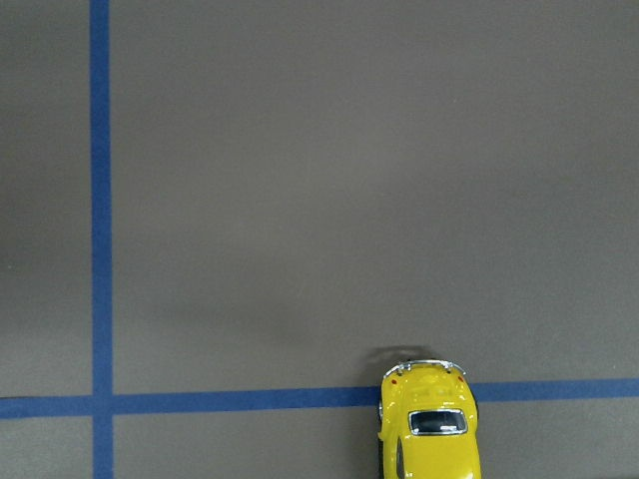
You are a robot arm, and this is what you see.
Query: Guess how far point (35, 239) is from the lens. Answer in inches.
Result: 9.3 in
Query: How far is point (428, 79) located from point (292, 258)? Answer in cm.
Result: 12.2 cm
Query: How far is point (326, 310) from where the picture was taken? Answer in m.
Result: 0.241 m
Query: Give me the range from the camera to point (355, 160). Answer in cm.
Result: 24.5 cm
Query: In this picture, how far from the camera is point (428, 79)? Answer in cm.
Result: 24.9 cm
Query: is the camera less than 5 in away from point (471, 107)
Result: no
